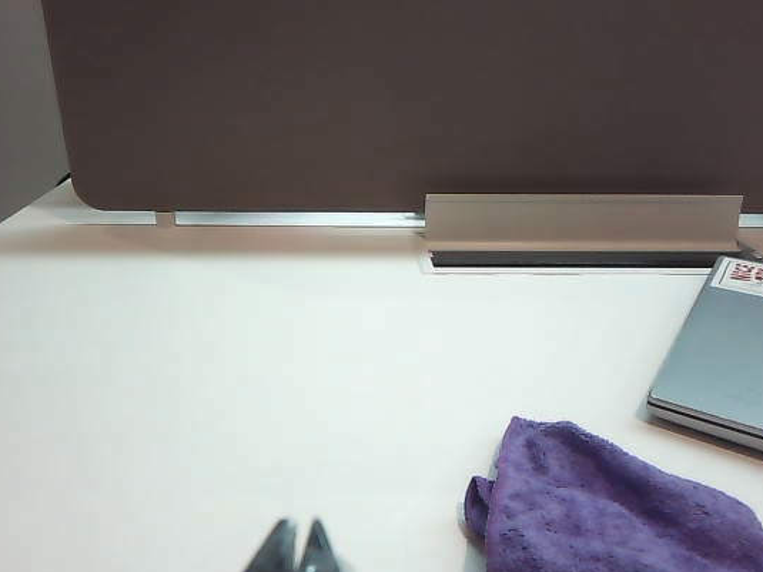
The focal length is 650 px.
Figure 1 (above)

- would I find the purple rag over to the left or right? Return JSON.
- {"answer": "right"}
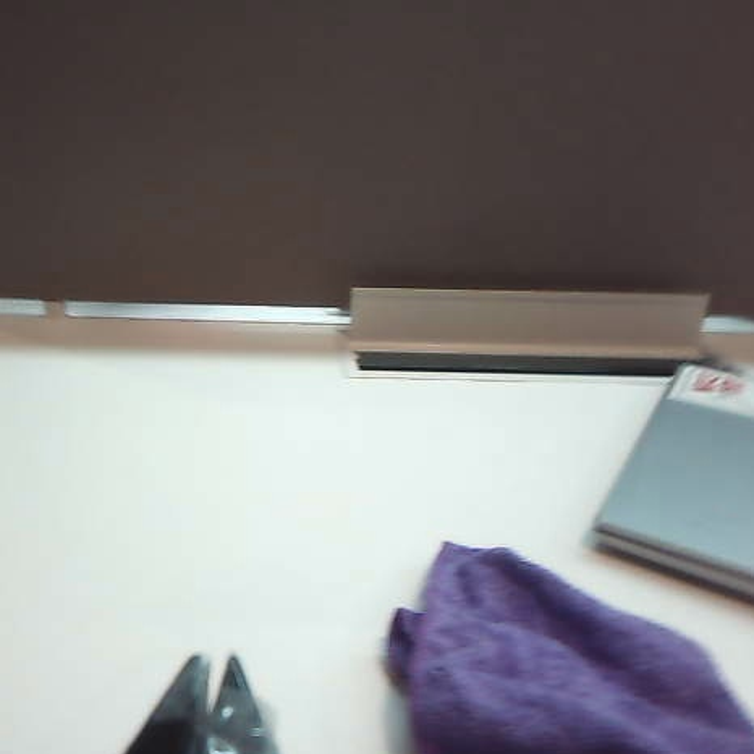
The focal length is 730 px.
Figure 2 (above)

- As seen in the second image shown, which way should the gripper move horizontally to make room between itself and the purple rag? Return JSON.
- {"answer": "left"}
